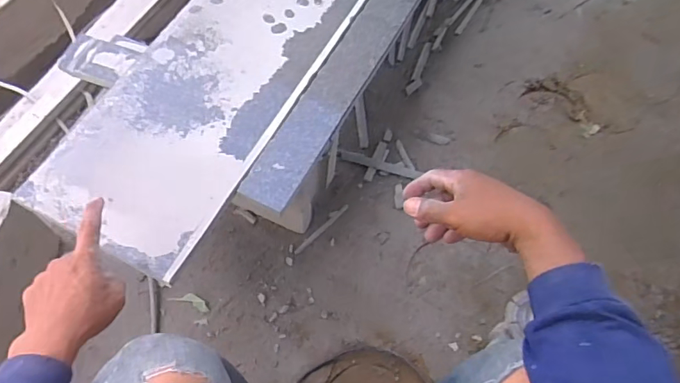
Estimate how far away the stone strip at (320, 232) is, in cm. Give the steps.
Edge pixels: (346, 204), (295, 255)
True size ≈ 13.9 cm
Size in pixels = sqrt((346 - 295)^2 + (255 - 204)^2) = 72 px
Focal length ≈ 470 px
Depth = focal length * true size / size in pixels = 470 * 13.9 / 72 = 90.7 cm
